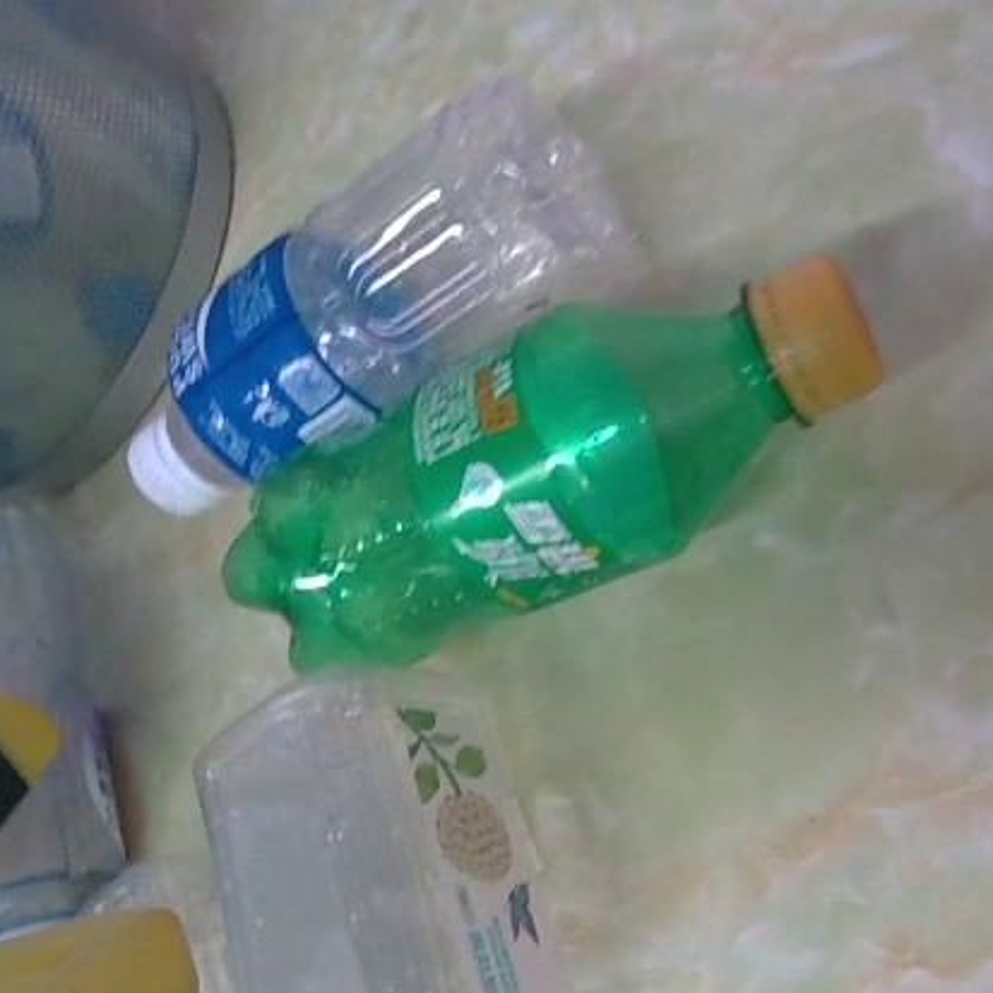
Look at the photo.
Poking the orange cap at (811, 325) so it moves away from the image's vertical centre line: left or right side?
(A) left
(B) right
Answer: (A)
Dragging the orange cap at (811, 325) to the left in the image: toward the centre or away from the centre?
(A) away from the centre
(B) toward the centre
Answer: (B)
